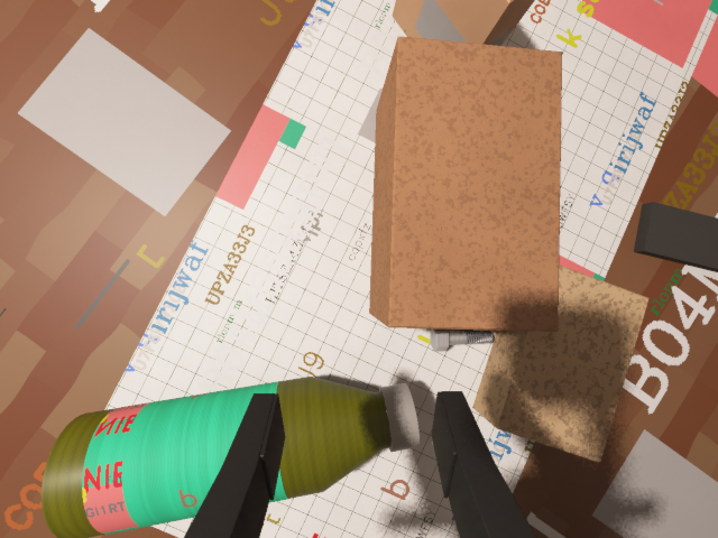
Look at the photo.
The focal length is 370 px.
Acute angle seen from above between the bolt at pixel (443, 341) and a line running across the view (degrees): 2
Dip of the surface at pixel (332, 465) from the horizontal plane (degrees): 29
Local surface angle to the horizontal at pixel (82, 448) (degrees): 42
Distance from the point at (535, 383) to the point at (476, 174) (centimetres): 10.9
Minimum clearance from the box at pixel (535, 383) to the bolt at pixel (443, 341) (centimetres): 0.4
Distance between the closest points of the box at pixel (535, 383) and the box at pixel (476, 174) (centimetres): 0.8
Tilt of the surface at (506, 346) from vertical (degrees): 0
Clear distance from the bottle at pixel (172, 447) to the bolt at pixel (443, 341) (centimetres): 2.7
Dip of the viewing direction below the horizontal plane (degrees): 85
